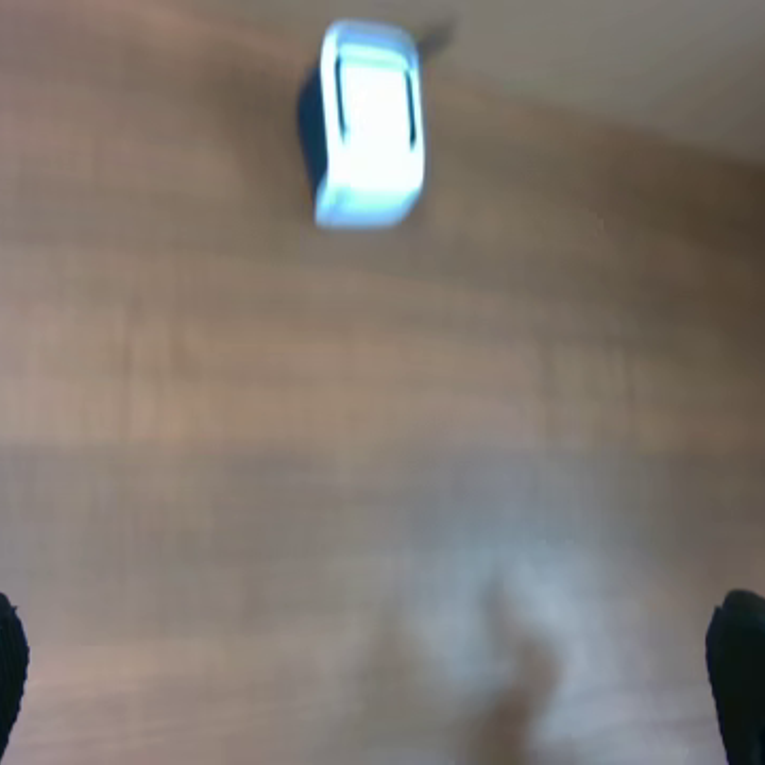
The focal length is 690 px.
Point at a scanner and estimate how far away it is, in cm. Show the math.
Pixel: (368, 124)
Endpoints: (300, 123), (421, 123)
Apparent size = 421 − 300 = 121 px
True size ≈ 9.7 cm
Distance from the camera = focal length × true size ÷ apparent size = 690 × 9.7 ÷ 121 = 55.3 cm
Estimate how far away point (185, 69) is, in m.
0.556
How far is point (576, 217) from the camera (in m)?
0.717
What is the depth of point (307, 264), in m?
0.555
